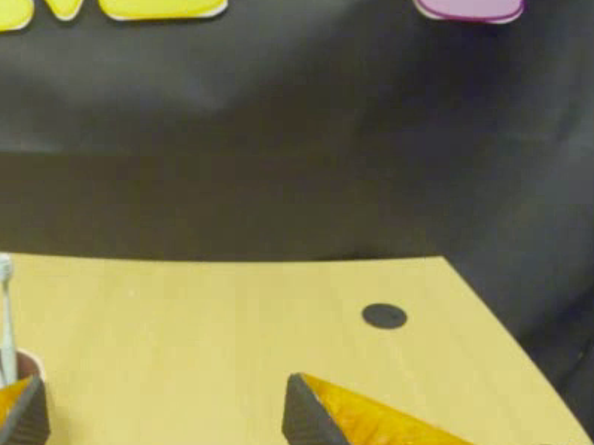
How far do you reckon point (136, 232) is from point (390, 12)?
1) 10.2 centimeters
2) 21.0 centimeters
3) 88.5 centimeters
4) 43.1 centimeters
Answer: 4
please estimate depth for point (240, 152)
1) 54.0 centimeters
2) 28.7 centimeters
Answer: 1
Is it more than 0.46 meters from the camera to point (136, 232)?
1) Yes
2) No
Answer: 1
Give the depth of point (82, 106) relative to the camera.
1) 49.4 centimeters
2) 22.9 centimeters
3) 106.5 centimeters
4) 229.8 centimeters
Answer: 1
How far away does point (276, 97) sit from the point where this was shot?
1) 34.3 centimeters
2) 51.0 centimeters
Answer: 2
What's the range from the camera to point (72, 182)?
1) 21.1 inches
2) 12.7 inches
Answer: 1
